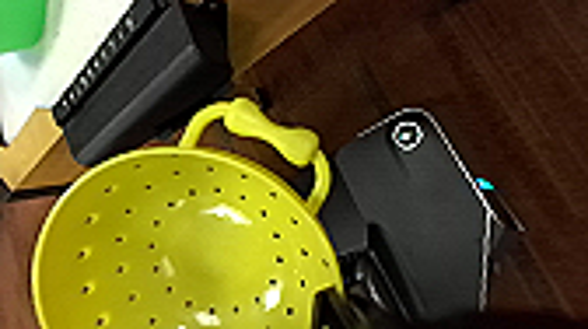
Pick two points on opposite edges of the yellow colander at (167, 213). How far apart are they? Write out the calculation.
Real size ≈ 14.1 cm
Endpoints: (50, 213), (316, 213)
Size in pixels = 316 − 50 = 266 px
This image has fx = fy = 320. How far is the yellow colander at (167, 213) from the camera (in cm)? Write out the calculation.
Depth = focal length × real size / size in pixels = 320 × 14.1 / 266 = 17.0 cm
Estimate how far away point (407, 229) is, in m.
0.63
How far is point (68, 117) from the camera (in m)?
0.35
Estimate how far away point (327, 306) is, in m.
0.13
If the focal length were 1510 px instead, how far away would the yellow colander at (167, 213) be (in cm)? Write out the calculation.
Depth = focal length × real size / size in pixels = 1510 × 14.1 / 266 = 80.0 cm
